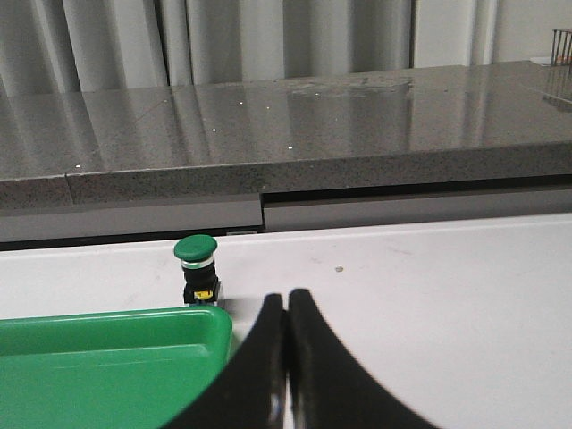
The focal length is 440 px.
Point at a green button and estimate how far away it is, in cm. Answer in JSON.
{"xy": [195, 248], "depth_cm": 38.7}
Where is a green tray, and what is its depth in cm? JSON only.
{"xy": [105, 370], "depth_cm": 36.9}
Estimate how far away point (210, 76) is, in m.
1.10
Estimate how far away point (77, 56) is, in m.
1.07
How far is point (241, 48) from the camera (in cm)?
111.9
